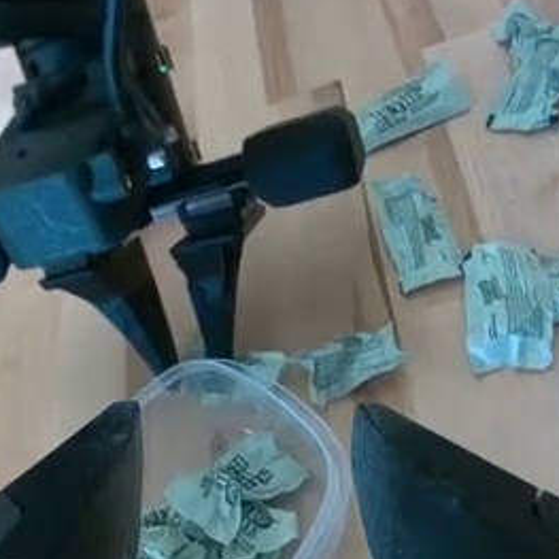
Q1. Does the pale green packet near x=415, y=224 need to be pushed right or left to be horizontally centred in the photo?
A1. left

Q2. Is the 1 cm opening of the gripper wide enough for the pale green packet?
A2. no

